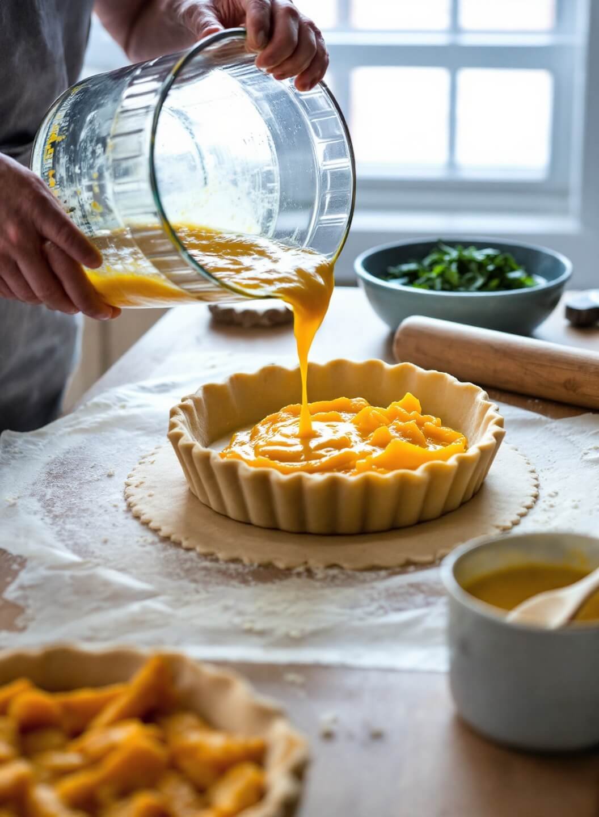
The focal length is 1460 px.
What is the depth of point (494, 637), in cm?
74.1
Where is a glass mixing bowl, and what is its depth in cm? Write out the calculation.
Location: (195, 163)
Opposite edges: (31, 166), (352, 161)
Span in pixels = sqrt((352 - 31)**2 + (166 - 161)**2) = 321 px
Physical span ~ 22.0 cm
Depth = focal length * physical span / span in pixels = 1460 * 22.0 / 321 = 100.1 cm
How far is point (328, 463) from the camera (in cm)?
98.9
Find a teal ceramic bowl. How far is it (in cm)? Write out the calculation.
Location: (465, 303)
Opposite edges: (359, 282), (562, 290)
Span in pixels = sqrt((562 - 359)**2 + (290 - 282)**2) = 203 px
Physical span ~ 17.8 cm
Depth = focal length * physical span / span in pixels = 1460 * 17.8 / 203 = 128.0 cm
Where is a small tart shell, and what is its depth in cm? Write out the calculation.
Location: (333, 488)
Opposite edges: (176, 451), (497, 449)
Span in pixels = sqrt((497 - 176)**2 + (451 - 449)**2) = 321 px
Physical span ~ 21.9 cm
Depth = focal length * physical span / span in pixels = 1460 * 21.9 / 321 = 99.6 cm
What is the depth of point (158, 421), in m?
1.17
